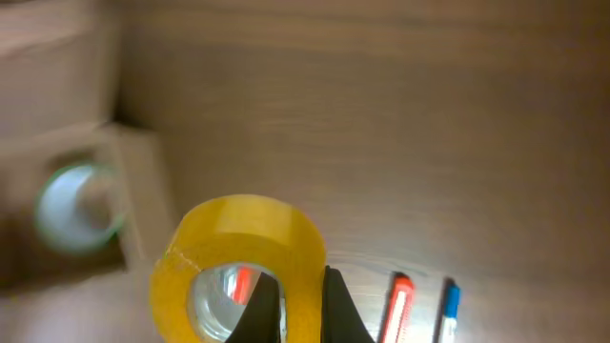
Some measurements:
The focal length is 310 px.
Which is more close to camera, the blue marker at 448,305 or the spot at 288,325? the spot at 288,325
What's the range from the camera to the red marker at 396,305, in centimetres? 37.9 cm
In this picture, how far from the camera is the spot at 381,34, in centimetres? 38.2 cm
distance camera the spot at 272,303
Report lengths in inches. 2.8 in
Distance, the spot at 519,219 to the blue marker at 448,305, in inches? 5.6 in
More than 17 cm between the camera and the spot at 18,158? yes
